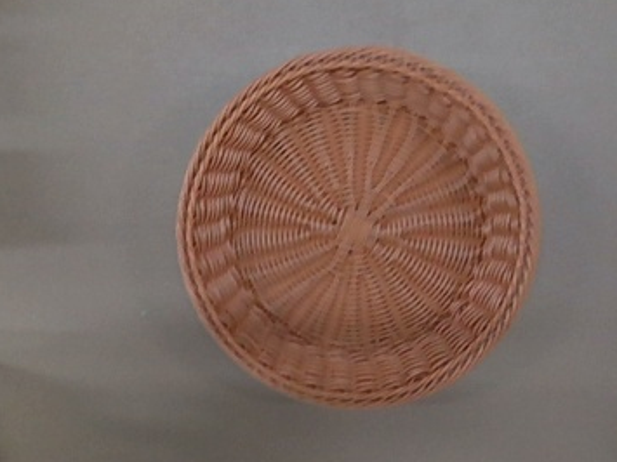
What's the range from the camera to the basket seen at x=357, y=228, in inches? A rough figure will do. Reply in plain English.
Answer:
The range from the camera to the basket seen at x=357, y=228 is 23 inches.
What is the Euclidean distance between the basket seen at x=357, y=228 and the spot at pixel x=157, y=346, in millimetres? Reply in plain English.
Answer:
The 3D distance between the basket seen at x=357, y=228 and the spot at pixel x=157, y=346 comes to 219 millimetres.
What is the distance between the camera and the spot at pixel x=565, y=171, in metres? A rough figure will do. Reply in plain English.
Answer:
The spot at pixel x=565, y=171 appears at a camera distance of 0.59 metres.
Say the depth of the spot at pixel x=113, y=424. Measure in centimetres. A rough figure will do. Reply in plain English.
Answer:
Measured from the camera, the spot at pixel x=113, y=424 is 64 centimetres away.
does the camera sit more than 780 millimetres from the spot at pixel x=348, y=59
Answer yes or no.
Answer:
No
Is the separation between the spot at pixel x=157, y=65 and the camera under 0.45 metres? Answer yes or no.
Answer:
No
